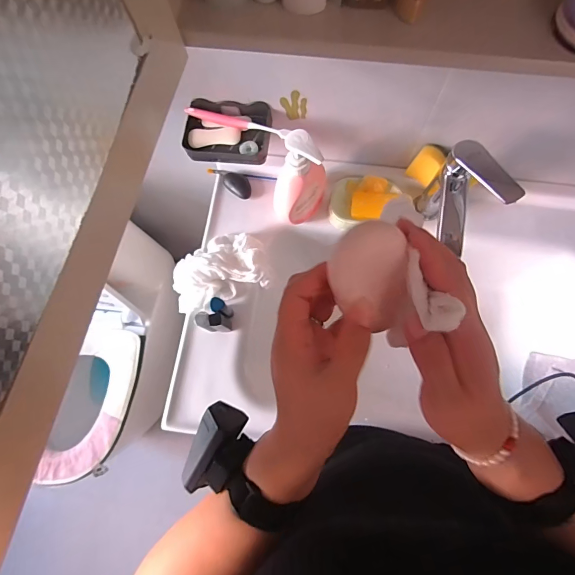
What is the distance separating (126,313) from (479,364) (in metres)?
1.035

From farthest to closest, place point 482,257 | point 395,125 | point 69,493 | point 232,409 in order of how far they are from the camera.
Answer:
point 69,493 > point 482,257 > point 395,125 > point 232,409

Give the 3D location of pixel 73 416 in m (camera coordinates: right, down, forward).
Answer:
(-0.653, 0.392, 1.133)

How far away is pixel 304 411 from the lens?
0.251 metres

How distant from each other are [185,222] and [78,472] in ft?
2.482

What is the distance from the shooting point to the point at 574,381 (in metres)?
0.611

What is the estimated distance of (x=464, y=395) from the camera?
225 millimetres

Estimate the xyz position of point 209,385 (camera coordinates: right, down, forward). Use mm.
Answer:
(-129, 161, 605)

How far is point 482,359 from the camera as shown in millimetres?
238

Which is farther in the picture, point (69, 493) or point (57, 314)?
point (69, 493)

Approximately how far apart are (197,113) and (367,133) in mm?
284

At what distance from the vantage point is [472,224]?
71.7 centimetres

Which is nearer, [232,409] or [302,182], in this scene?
[232,409]

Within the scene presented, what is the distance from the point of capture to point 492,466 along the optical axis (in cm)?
25.0

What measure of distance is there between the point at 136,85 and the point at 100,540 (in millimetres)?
1769

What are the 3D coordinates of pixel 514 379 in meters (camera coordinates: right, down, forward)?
(0.443, 0.177, 0.694)

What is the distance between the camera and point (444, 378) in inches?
8.96

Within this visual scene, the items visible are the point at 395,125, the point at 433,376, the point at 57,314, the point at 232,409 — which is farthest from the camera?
the point at 395,125

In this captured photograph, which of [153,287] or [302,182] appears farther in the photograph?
[153,287]

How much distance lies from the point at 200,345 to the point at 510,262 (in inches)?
23.93

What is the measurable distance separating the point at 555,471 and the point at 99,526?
1.717 metres

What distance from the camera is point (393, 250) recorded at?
23.7 centimetres

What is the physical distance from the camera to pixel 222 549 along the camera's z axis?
273 millimetres
